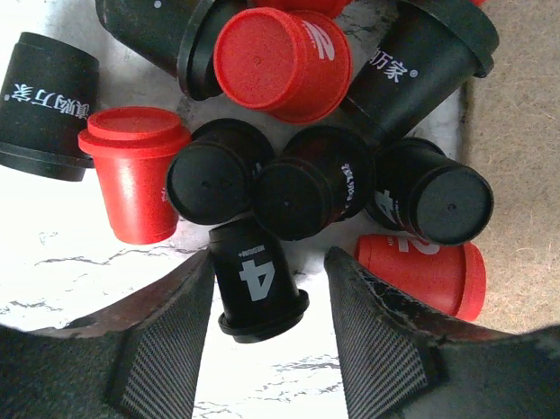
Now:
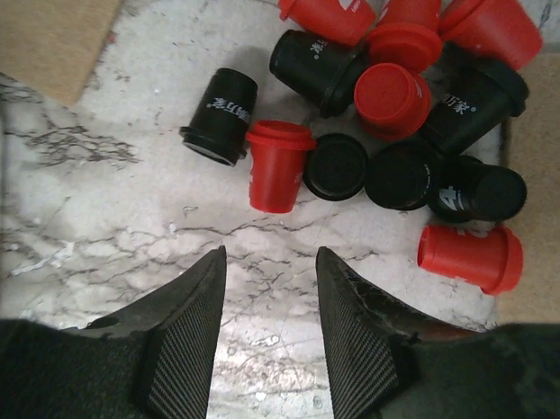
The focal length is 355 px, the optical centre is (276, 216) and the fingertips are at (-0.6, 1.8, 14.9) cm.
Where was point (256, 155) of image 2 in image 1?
[100, 170]
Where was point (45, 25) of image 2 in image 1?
out of view
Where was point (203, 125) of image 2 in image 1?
[4, 132]
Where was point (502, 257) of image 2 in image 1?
[459, 278]
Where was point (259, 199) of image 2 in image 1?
[121, 228]
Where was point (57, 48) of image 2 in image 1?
out of view
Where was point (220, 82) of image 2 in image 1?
[20, 57]
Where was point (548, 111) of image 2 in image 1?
[527, 63]
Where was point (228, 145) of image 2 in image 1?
[56, 159]
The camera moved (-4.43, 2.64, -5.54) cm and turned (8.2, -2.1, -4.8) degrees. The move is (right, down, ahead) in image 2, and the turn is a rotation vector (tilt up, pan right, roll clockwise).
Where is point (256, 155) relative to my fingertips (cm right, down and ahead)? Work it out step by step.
Match in image 1: (100, 170)
Lens distortion: small
With the camera's turn undone = (100, 170) rotated by (-8.2, 2.1, 4.8) degrees = (120, 208)
Shift in x = 120 - 256 = -136 px
Pixels from centre = 120 - 276 = -156 px
Depth = (focal length * move right - pixels from centre * move ahead) / shift = (355 * (-4.43) - (-156) * (-5.54)) / (-136) = (-1572.65 - 864.24) / (-136) = -2436.89 / (-136) = 17.9 cm
Right of the camera = (x - centre x) * depth / focal length = (256 - 276) * 17.9 / 355 = -1.0 cm
Down from the camera = (y - centre y) * depth / focal length = (155 - 216) * 17.9 / 355 = -3.1 cm
Offset = (right, down, depth) - fingertips = (-1.0, -3.1, 17.9) - (-0.6, 1.8, 14.9) = (-0.4, -4.9, 3.0) cm
Would the fingertips close on that exact spot? no
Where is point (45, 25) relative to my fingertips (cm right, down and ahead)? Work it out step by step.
Match in image 1: out of view, so can't triangulate
Depth ~ 19.2 cm
Right of the camera ~ -12.7 cm
Down from the camera ~ -10.5 cm
Offset = (right, down, depth) - fingertips = (-12.7, -10.5, 19.2) - (-0.6, 1.8, 14.9) = (-12.1, -12.3, 4.3) cm
Would the fingertips close on that exact spot? no
